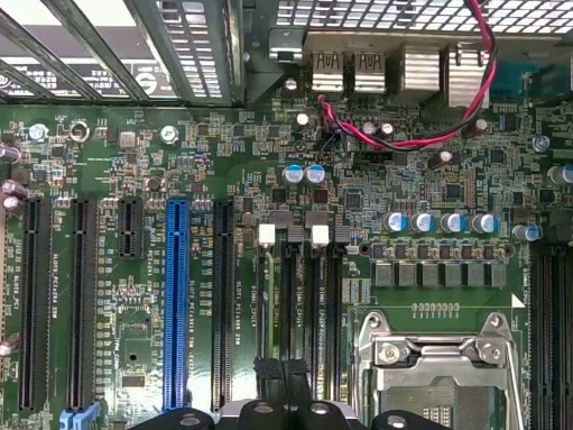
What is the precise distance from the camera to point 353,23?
0.162m

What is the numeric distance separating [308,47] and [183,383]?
5.92 inches

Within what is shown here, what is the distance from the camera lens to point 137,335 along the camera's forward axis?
19.3 cm

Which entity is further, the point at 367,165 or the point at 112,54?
the point at 367,165

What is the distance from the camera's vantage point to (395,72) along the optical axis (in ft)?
0.613

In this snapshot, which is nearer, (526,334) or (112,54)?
(112,54)

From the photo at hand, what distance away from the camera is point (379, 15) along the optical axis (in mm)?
156

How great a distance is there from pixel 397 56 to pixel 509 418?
167 millimetres

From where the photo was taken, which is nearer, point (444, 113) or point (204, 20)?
point (204, 20)

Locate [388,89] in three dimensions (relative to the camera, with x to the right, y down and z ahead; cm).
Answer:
(4.4, -5.5, 19.5)

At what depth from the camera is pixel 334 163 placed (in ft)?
0.665

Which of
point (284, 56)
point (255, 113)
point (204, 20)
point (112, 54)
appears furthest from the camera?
point (255, 113)

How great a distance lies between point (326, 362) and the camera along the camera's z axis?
0.198 metres

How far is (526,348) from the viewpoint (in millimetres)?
208

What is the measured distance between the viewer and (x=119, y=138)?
7.65 inches

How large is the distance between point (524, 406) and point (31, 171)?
24.7cm

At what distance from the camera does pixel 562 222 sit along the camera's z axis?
0.197 m

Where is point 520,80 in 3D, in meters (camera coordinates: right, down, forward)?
(0.107, -0.062, 0.207)

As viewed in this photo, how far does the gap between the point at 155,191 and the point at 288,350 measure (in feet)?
0.304

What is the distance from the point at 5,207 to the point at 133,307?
0.227 feet

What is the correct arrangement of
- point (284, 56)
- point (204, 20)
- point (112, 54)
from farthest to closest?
point (284, 56) → point (112, 54) → point (204, 20)

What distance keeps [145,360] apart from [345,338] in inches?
3.54

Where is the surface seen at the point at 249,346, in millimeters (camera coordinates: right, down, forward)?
(-17, 59, 197)
